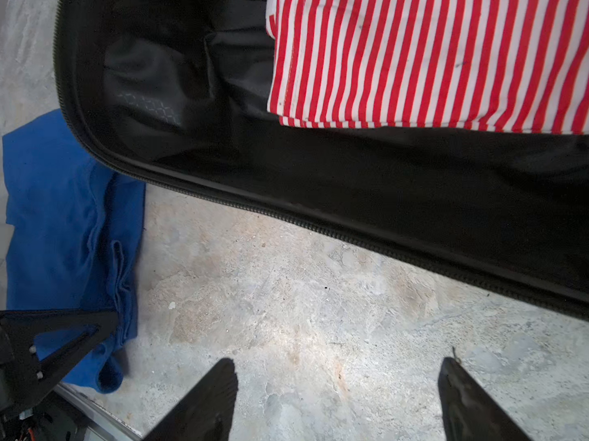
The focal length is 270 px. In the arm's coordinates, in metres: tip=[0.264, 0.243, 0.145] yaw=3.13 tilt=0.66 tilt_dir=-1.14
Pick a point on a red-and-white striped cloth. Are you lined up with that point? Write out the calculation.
Red-and-white striped cloth: at (512, 42)
Where the gripper would land if it went straight down: (379, 304)
Error right in the picture ≈ 0.086 m
Error up in the picture ≈ 0.150 m
Picture right, in the arm's axes = (cos(yaw), sin(yaw)) = (cos(3.13), sin(3.13)) = (-1.000, 0.012)
Picture up, in the arm's axes = (-sin(yaw), cos(yaw)) = (-0.012, -1.000)
Move = error right × picture right + error up × picture up = 0.086 × (-1.000, 0.012) + 0.150 × (-0.012, -1.000) = (-0.088, -0.149) m
Goal = tip + move = (0.264, 0.243) + (-0.088, -0.149) = (0.176, 0.094) m
Distance to move = √((-0.088)² + (-0.149)²) = 0.173 m
Lined up (within 0.02 m)? 0.173 ≥ 0.02, so no
